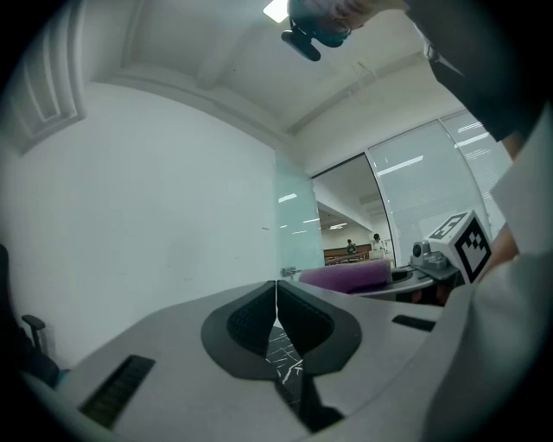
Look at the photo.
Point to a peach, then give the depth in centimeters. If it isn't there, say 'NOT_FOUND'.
NOT_FOUND
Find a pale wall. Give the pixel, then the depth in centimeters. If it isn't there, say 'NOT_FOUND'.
(155, 199), 65.2 centimetres
